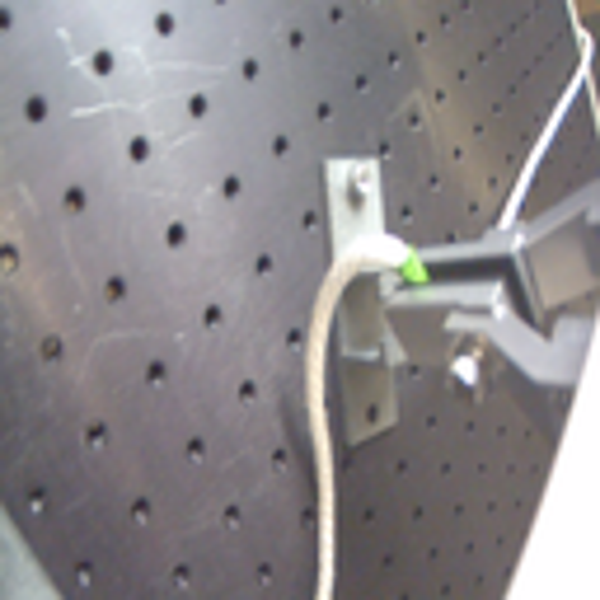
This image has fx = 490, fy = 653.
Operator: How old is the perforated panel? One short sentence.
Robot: Can't tell its age from a photo.
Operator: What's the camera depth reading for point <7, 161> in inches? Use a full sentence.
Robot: Seen from the camera, point <7, 161> lies at a depth of 5.0 in.
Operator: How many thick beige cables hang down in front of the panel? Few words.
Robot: Just one.
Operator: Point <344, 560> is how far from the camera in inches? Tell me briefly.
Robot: Looking through the camera, point <344, 560> is about 8.1 in away.
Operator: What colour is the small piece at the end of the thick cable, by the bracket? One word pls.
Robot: Green
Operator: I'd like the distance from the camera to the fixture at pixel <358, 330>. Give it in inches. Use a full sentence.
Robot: The camera is separated from the fixture at pixel <358, 330> by 7.9 in.
